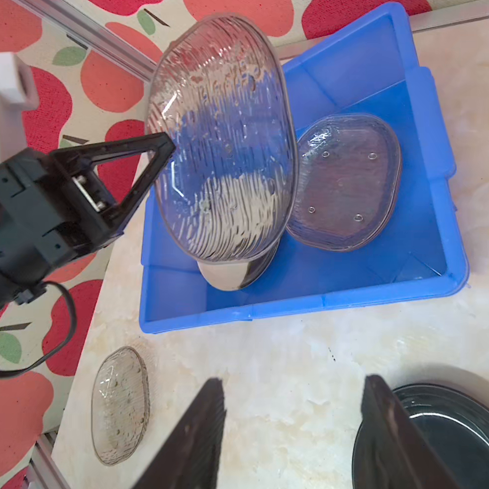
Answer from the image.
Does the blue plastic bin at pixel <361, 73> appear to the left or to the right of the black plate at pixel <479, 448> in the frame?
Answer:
left
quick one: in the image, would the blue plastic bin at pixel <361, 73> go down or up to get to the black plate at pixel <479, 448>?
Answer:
down
